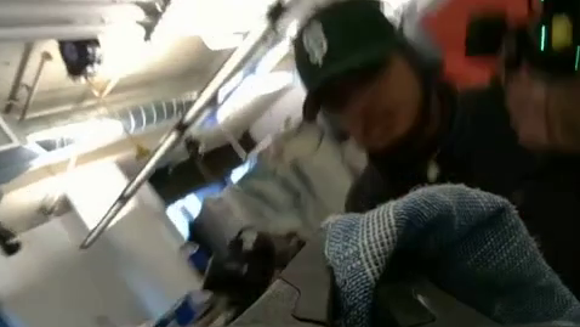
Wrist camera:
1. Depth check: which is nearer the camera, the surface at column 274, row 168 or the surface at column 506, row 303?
The surface at column 506, row 303
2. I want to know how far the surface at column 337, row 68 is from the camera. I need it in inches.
About 20.3 inches
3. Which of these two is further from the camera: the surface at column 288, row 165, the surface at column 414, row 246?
The surface at column 288, row 165
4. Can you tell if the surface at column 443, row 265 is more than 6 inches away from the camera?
No
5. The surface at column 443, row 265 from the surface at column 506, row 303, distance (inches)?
About 0.8 inches
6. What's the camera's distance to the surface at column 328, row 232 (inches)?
About 3.6 inches
